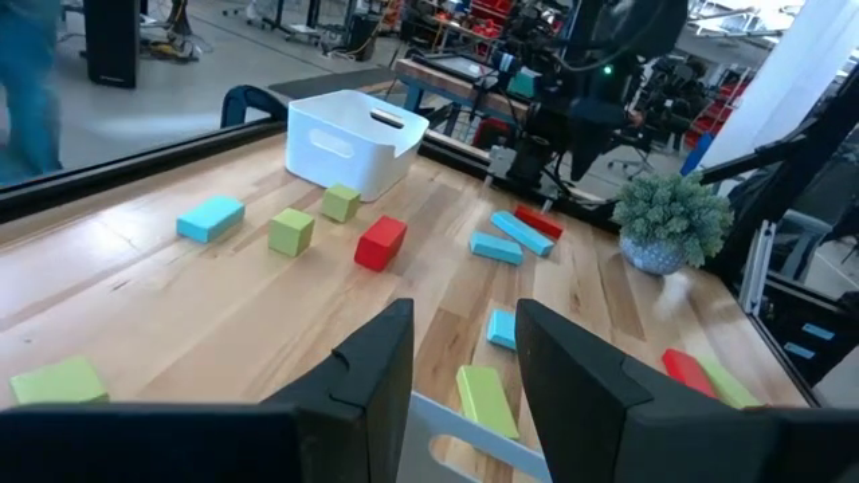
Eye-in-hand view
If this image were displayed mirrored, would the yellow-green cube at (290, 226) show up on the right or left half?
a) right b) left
a
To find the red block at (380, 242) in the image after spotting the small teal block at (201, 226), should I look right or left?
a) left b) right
b
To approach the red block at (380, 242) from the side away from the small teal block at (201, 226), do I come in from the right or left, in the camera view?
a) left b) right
b
